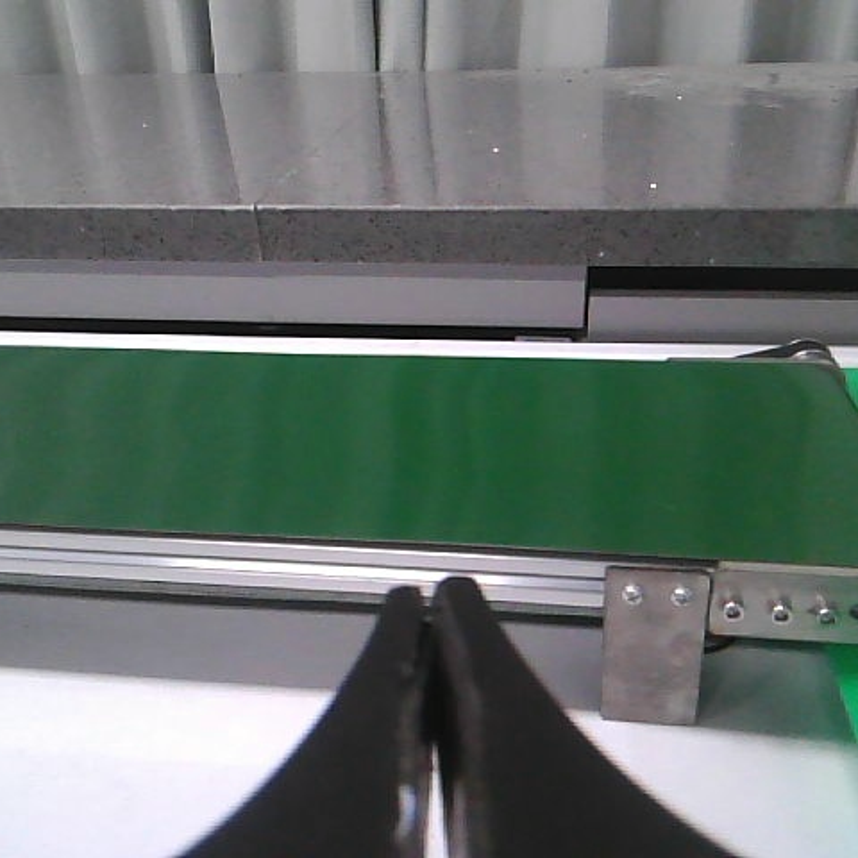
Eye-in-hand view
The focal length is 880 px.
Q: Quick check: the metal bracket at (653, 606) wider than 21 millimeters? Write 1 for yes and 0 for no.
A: 1
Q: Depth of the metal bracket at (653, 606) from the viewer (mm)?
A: 298 millimeters
